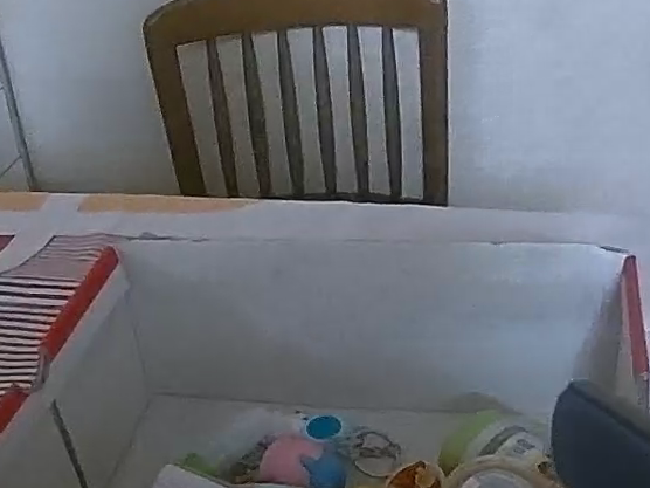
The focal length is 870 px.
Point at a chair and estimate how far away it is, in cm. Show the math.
Location: (297, 89)
Endpoints: (154, 89), (448, 89)
Apparent span = 448 - 154 = 294 px
Real span ≈ 44.2 cm
Distance = focal length · real span / apparent span = 870 · 44.2 / 294 = 130.8 cm
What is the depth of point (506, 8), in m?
1.230
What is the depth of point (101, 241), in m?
0.691
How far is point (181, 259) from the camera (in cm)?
46.7
